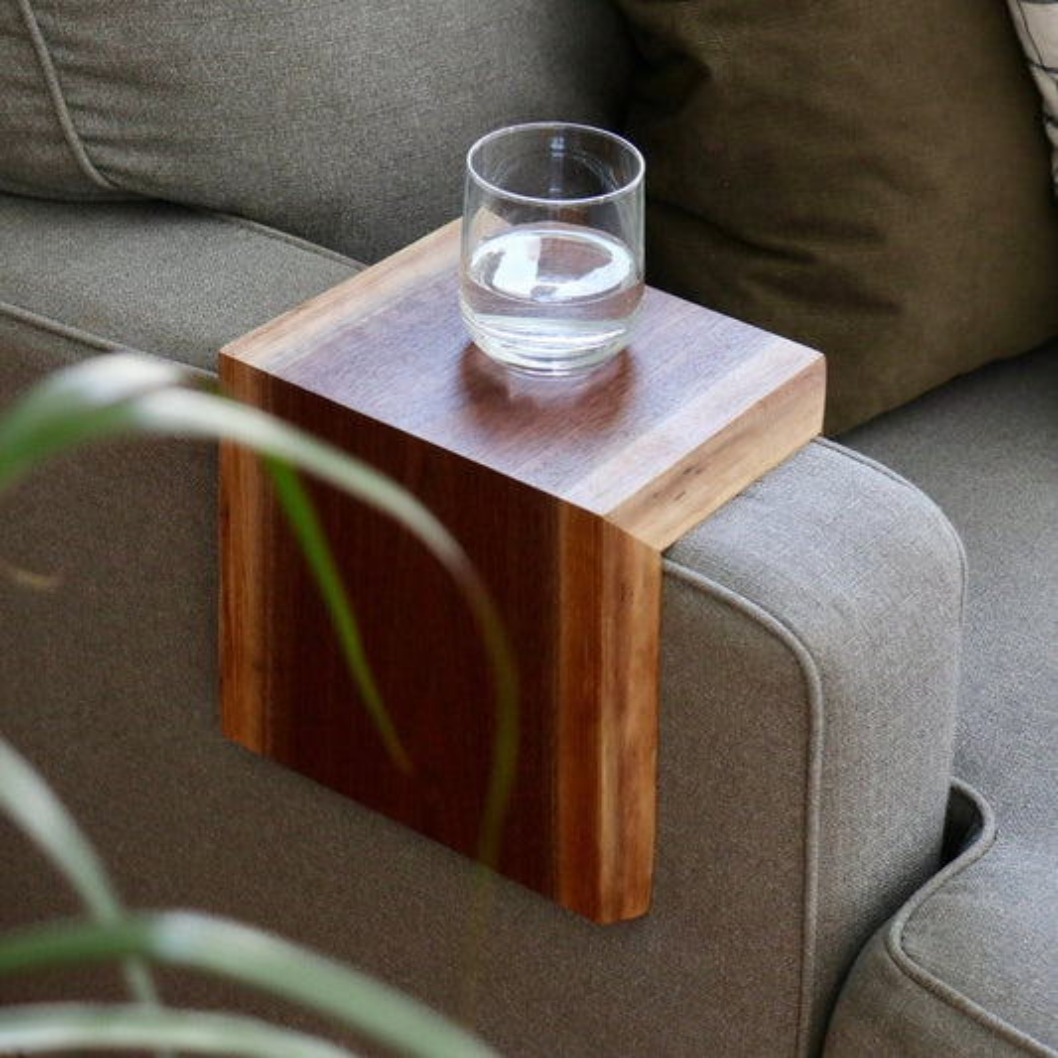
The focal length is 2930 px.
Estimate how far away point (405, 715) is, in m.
1.25
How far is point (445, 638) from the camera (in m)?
1.22
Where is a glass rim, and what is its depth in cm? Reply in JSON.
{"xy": [556, 128], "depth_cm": 126.6}
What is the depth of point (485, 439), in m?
1.19
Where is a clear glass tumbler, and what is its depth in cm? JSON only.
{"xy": [552, 245], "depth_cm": 122.8}
